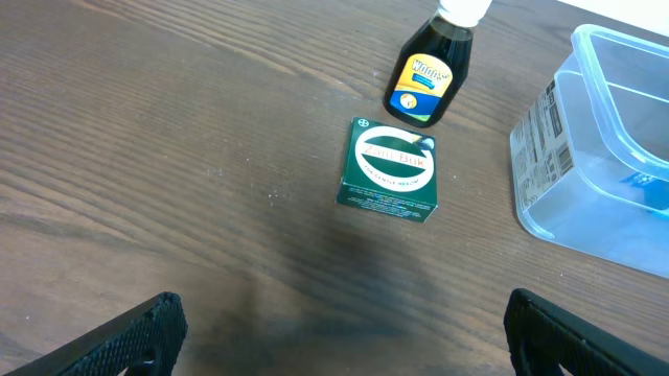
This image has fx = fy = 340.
How far away from the viewer does the spot at pixel (303,168) sit?
9.7 inches

From the camera, how far is the spot at pixel (493,301)?
8.5 inches

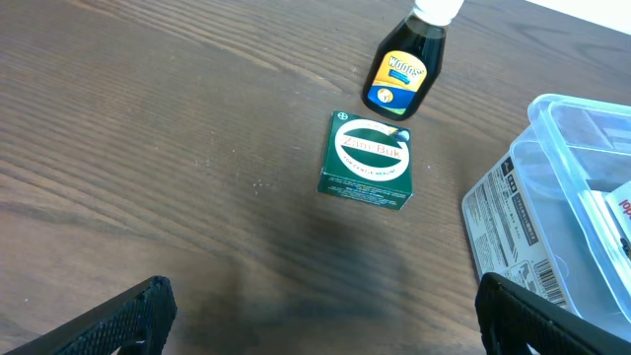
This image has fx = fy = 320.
How far away from the viewer does the spot at pixel (613,56) sit?
17.5 inches

From the camera, how far is the spot at pixel (63,139)?
8.7 inches

